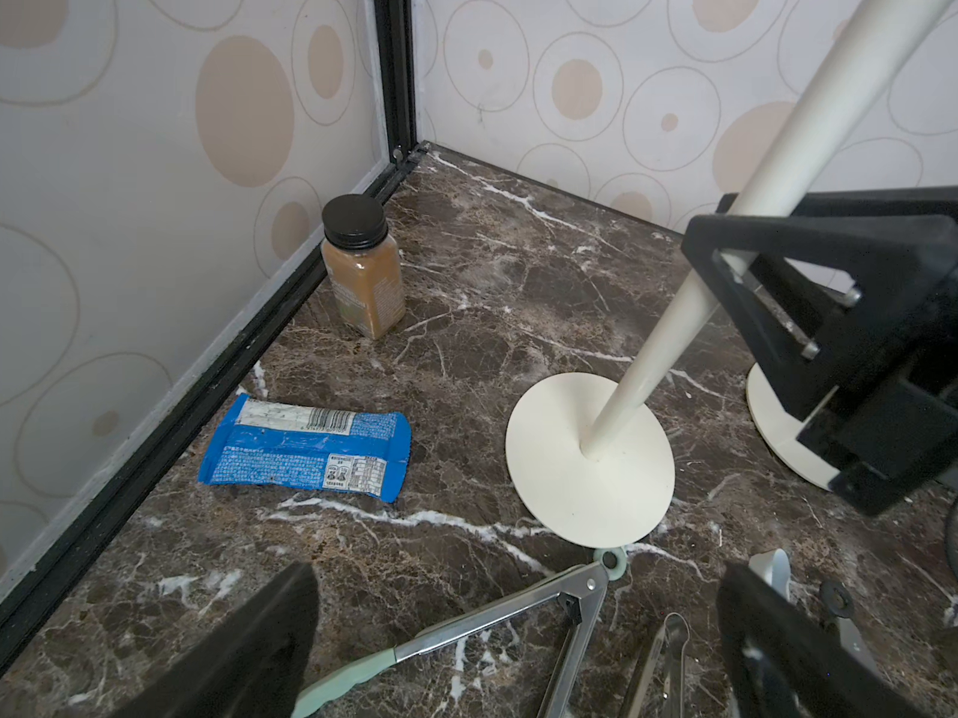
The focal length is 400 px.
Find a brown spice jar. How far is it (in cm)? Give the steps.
Location: (360, 273)
Opposite edges: (343, 195), (383, 334)
Size in pixels = sqrt((383 - 343)**2 + (334 - 195)**2) = 145 px
Physical size ~ 10.7 cm
Distance from the camera = focal length * physical size / size in pixels = 400 * 10.7 / 145 = 29.5 cm
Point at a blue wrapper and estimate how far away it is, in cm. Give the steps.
Location: (307, 448)
Opposite edges: (213, 437), (409, 457)
Size in pixels = sqrt((409 - 213)**2 + (457 - 437)**2) = 197 px
Physical size ~ 13.4 cm
Distance from the camera = focal length * physical size / size in pixels = 400 * 13.4 / 197 = 27.2 cm
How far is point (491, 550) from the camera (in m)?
0.281
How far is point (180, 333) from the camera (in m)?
0.336
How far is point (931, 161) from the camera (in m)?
0.417
